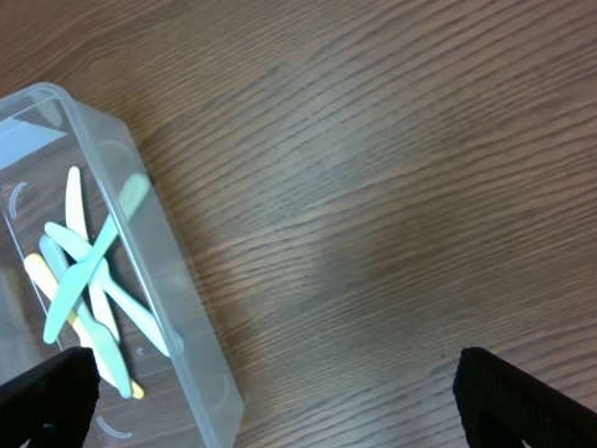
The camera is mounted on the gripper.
Query: What's the distance from my viewpoint to point 10,245?
Result: 38.5cm
Query: camera to point 518,172 distance pls
Result: 32.4cm
Query: How far off is point 10,245 from point 353,368?
Result: 35.5cm
